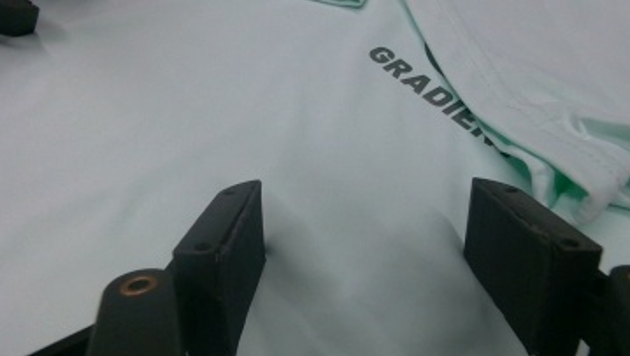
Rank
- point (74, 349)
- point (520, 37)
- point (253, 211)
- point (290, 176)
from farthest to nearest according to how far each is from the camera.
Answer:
1. point (520, 37)
2. point (290, 176)
3. point (253, 211)
4. point (74, 349)

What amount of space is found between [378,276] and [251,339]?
0.107 ft

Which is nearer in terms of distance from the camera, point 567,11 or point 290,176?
point 290,176

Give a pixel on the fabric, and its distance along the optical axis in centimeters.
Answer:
(309, 148), 11.1 centimeters

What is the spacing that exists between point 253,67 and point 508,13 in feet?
0.362

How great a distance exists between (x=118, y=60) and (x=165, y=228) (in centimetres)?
8.8

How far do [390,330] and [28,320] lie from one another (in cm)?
9.3

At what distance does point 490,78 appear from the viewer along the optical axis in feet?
0.427

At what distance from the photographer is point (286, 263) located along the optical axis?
92 mm

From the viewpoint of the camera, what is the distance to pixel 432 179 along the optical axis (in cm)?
10.3

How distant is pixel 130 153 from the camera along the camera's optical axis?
0.409 feet

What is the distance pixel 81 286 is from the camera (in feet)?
0.325

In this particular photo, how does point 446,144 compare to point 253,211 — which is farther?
point 446,144

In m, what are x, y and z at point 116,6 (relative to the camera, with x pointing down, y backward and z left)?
(-0.076, -0.171, 0.087)

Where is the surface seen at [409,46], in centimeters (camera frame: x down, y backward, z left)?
(-5.2, -14.9, -3.7)

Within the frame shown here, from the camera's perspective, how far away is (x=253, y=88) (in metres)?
0.134

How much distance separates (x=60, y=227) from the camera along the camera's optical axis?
0.116 meters

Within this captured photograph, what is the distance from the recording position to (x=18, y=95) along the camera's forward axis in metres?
0.145
